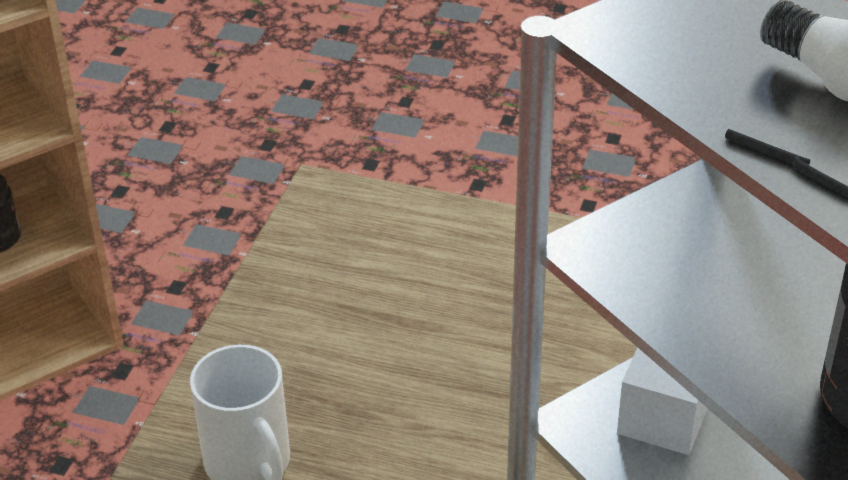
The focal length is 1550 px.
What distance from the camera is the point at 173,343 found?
2566 mm

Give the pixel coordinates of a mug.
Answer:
(246,429)

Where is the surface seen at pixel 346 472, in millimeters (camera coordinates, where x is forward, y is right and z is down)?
(1442, -72, 217)

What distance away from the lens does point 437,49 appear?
3.208 metres

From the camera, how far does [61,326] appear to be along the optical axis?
258.2cm

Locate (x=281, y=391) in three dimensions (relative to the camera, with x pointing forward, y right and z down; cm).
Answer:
(139.0, -12.8, 13.6)

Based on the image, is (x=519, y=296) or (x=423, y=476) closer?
(x=519, y=296)

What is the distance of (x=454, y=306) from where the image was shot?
1609 mm

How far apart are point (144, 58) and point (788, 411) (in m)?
2.523

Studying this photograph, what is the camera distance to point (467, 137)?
2.980m

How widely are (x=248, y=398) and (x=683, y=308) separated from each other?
2.126ft

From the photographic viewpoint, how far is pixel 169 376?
2509mm

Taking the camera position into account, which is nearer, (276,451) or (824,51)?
(824,51)

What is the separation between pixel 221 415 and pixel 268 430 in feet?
0.144

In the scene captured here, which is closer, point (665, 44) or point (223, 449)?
point (665, 44)

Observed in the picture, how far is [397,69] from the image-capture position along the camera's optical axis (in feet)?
10.354

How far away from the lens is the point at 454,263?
1.660 meters

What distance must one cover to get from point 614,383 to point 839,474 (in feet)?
0.925
